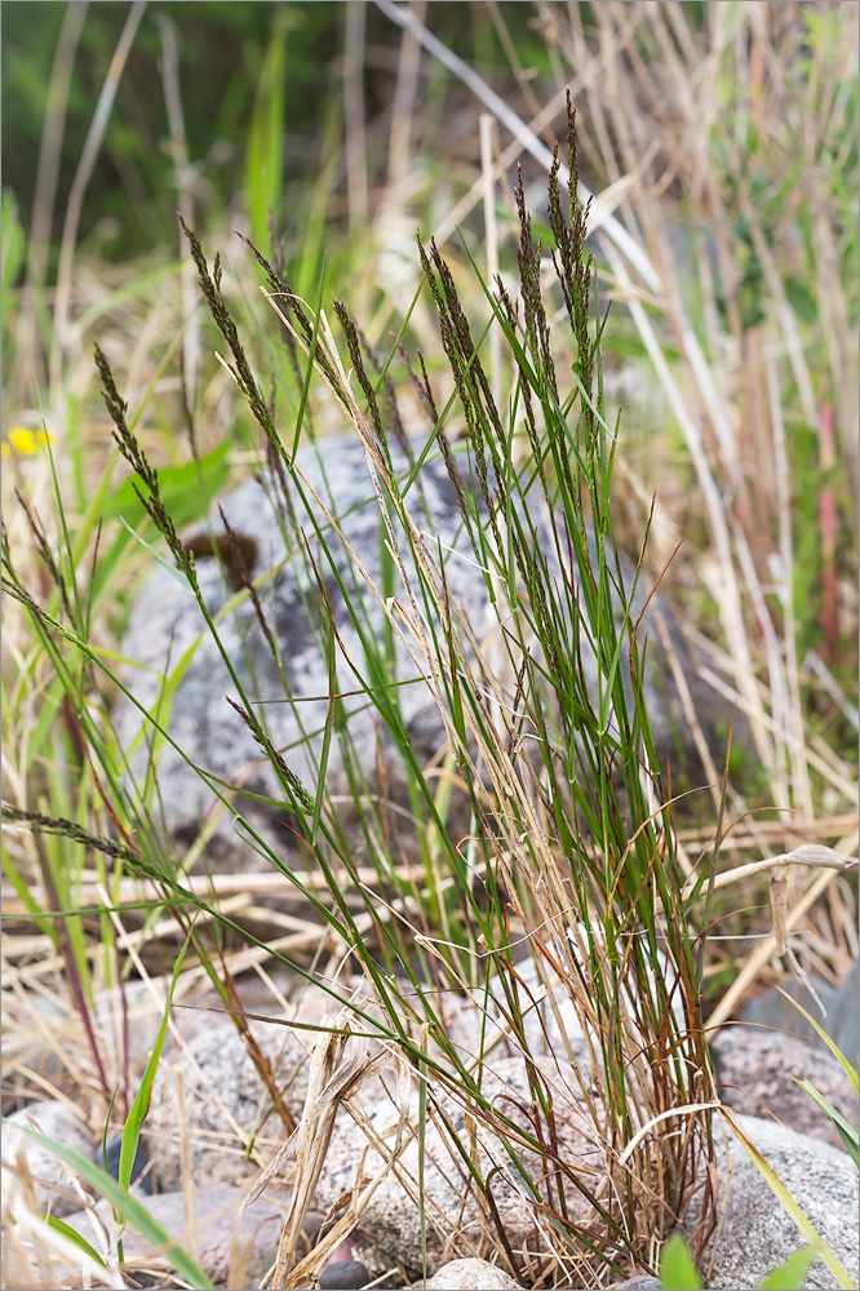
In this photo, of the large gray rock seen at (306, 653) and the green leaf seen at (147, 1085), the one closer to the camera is the green leaf.
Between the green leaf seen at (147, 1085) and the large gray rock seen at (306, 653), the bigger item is the large gray rock.
